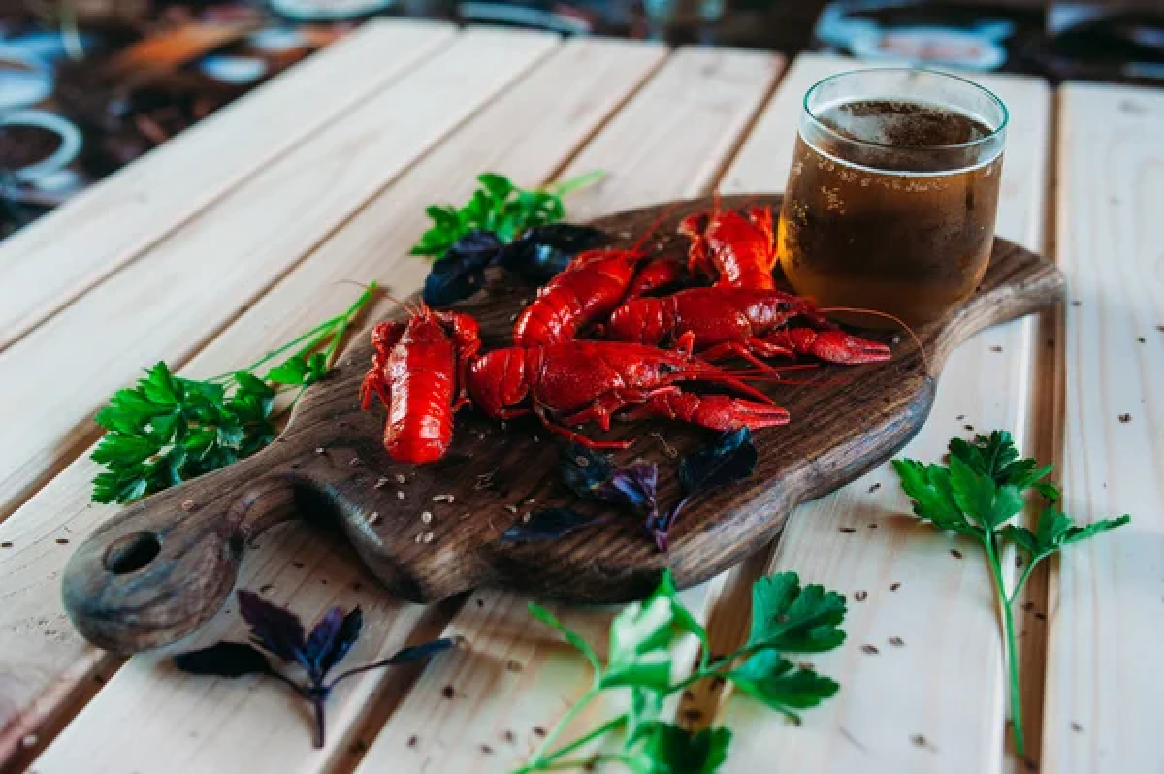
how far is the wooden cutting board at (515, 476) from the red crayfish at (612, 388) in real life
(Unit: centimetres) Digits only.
5.5

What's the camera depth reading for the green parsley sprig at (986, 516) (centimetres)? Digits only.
51.1

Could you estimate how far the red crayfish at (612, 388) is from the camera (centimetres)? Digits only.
55.3

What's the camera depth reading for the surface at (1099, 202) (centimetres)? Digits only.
75.3

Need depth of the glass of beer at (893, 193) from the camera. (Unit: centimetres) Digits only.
55.4

